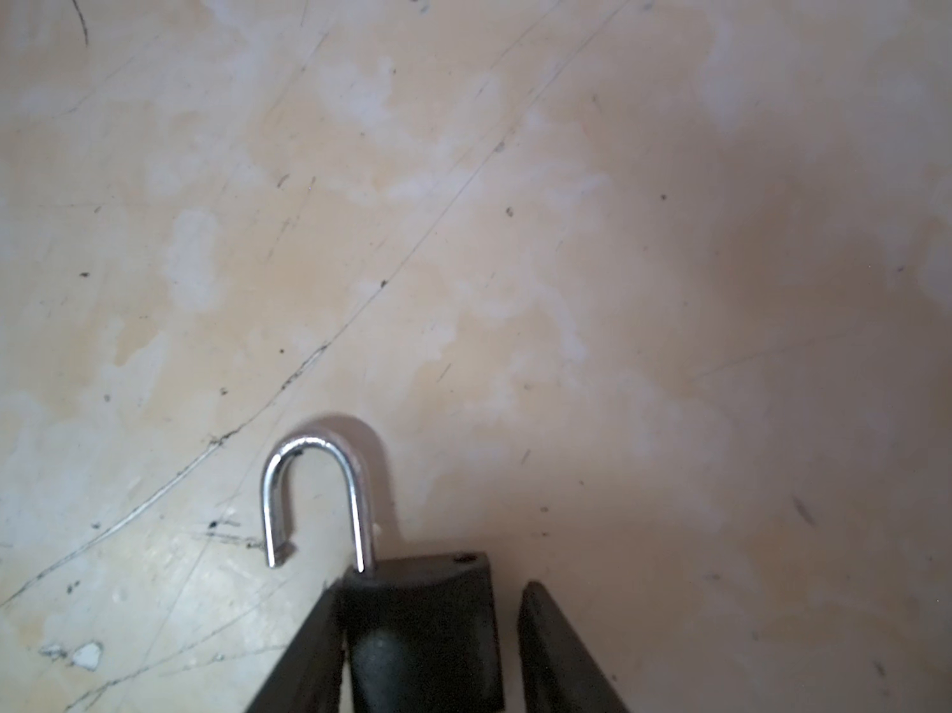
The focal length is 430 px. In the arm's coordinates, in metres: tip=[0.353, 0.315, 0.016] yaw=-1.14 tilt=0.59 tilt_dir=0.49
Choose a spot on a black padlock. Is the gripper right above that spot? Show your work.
Black padlock: at (422, 635)
Where the gripper would land: (421, 618)
Gap right in the image ≈ 0.001 m
Gap up in the image ≈ 0.000 m
Image right, in the arm's axes = (cos(yaw), sin(yaw)) = (cos(-1.14), sin(-1.14)) = (0.418, -0.909)
Image up, in the arm's axes = (-sin(yaw), cos(yaw)) = (0.909, 0.418)
Move = gap right × image right + gap up × image up = 0.001 × (0.418, -0.909) + 0.000 × (0.909, 0.418) = (0.000, -0.001) m
Target = tip + move = (0.353, 0.315) + (0.000, -0.001) = (0.353, 0.314) m
Distance to move = √(0.000² + (-0.001)²) = 0.001 m
Lined up (within 0.02 m)? 0.001 < 0.02, so yes
